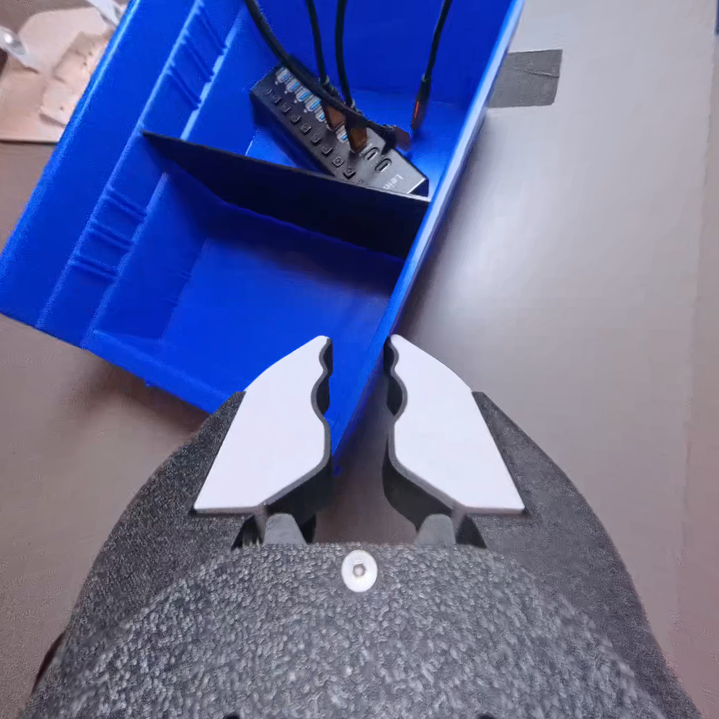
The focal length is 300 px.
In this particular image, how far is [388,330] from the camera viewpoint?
12.9cm

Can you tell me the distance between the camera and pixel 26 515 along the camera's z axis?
0.259 metres

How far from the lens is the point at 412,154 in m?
0.230

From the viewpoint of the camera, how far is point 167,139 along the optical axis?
0.625 feet

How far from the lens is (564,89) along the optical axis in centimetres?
22.0

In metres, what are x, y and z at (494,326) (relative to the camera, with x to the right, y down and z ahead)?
(0.092, -0.022, 0.206)

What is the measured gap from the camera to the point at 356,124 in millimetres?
186

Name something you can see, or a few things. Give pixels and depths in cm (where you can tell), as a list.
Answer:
- bin (241, 296): 24.6 cm
- hub (338, 136)

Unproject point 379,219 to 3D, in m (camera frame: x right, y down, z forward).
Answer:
(0.012, -0.083, 0.178)

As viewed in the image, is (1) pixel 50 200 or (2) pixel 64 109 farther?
(2) pixel 64 109

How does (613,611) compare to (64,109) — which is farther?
(64,109)

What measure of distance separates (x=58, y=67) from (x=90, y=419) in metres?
0.372

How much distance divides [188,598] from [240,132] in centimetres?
31.4

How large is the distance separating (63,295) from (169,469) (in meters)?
0.199

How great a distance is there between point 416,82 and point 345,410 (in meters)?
0.255

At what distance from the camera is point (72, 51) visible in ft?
1.036

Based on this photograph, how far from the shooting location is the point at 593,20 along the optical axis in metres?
0.223

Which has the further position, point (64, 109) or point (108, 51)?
point (64, 109)
